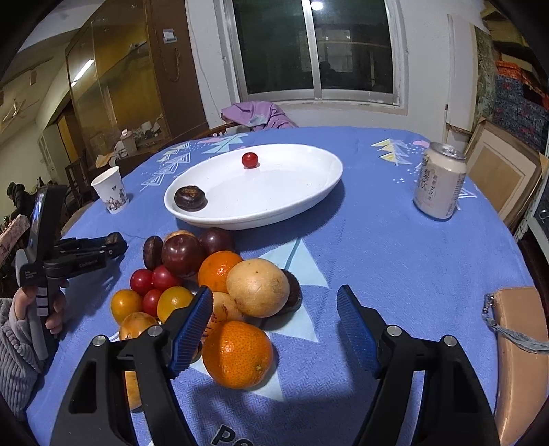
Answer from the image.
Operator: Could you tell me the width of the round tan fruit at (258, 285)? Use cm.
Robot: about 3.7 cm
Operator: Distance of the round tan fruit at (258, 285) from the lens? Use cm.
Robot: about 13.2 cm
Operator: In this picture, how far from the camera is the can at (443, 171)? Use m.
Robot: about 0.180 m
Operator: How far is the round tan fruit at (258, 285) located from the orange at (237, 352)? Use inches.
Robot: about 1.7 in
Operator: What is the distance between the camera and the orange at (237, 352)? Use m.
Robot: about 0.106 m
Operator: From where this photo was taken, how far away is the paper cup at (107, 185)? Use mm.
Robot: about 309 mm
